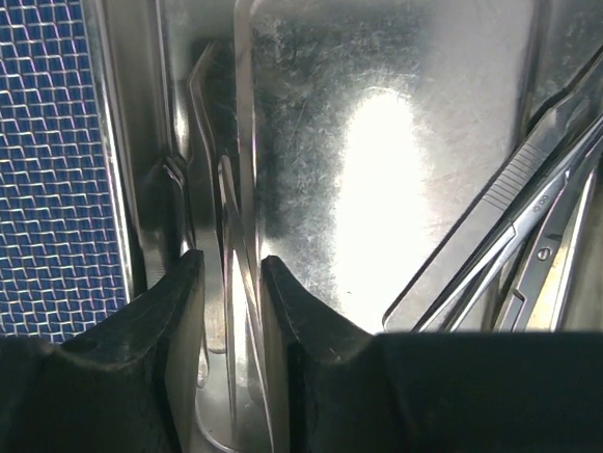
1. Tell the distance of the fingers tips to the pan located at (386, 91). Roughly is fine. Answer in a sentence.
Right now, the pan located at (386, 91) is 8 cm from the gripper tips.
